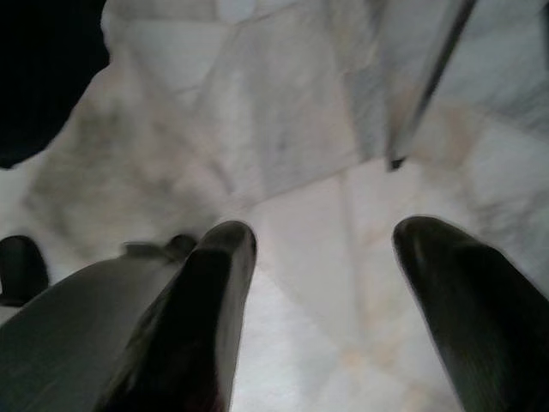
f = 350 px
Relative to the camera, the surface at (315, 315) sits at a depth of 63.2 cm.
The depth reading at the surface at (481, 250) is 7.1 cm.
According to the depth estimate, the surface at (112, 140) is 60.3 cm from the camera.
